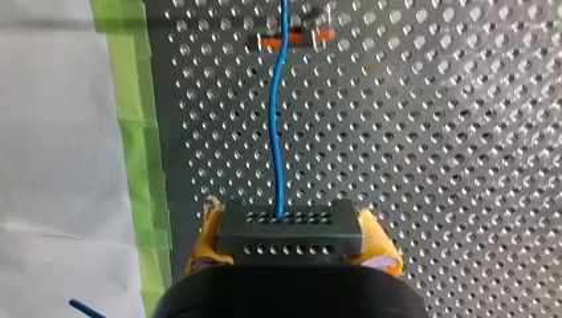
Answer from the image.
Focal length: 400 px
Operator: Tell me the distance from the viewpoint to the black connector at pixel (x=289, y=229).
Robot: 11.3 centimetres
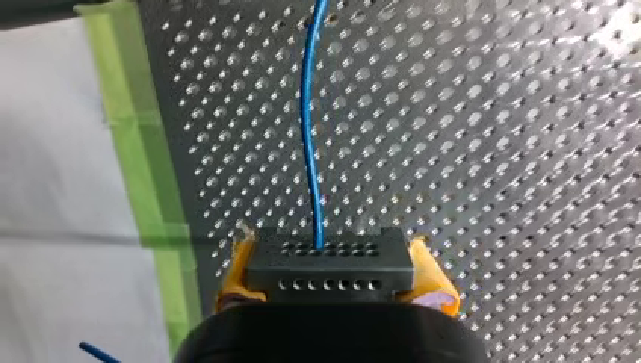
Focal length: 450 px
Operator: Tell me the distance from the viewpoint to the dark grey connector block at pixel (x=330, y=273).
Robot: 11.0 centimetres
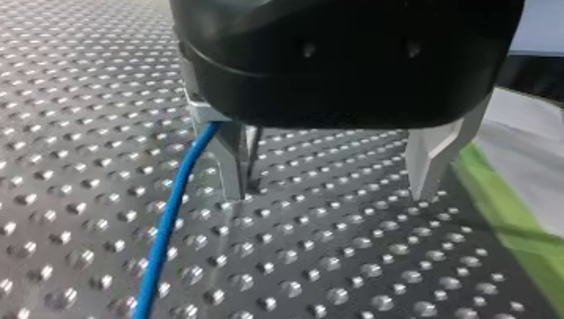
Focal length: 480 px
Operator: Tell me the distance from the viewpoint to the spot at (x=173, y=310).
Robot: 16.7 centimetres
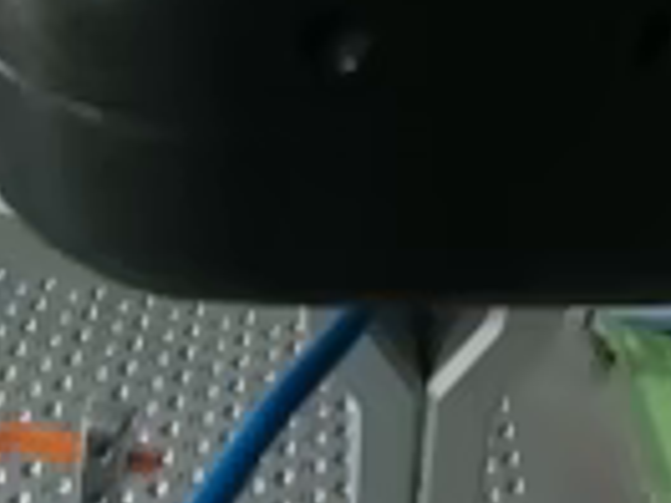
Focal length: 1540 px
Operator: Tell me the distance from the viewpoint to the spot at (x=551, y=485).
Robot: 53.4 centimetres
